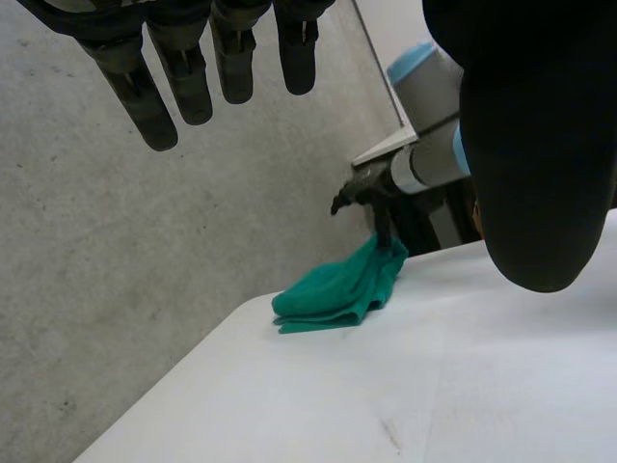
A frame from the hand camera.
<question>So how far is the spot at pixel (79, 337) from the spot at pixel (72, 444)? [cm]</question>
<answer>~16 cm.</answer>
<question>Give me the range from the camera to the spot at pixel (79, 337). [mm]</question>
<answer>~622 mm.</answer>
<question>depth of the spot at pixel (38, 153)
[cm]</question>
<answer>~64 cm.</answer>
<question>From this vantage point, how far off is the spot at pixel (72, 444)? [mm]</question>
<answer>~576 mm.</answer>
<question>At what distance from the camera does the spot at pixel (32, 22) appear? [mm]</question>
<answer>~700 mm.</answer>
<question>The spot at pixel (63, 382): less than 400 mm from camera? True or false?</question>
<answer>False.</answer>
